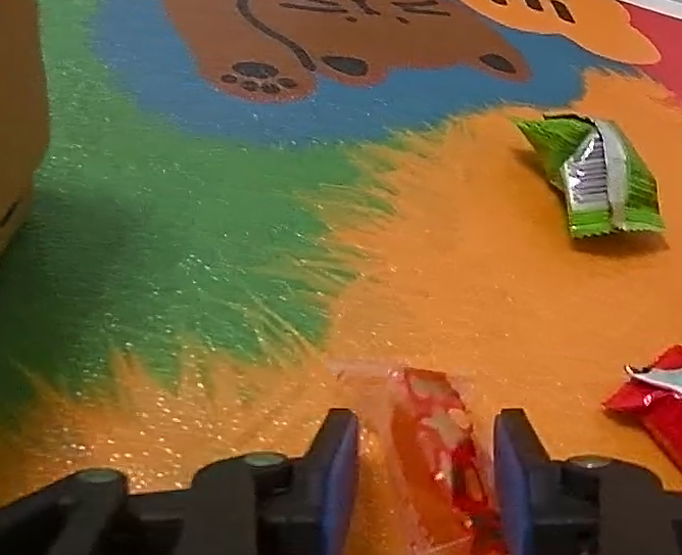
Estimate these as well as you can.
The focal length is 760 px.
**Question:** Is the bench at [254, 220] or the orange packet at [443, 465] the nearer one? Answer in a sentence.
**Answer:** The orange packet is the nearer one.

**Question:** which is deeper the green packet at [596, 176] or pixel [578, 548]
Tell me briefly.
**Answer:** The green packet at [596, 176].

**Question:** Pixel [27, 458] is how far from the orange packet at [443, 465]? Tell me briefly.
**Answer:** About 9.5 cm apart.

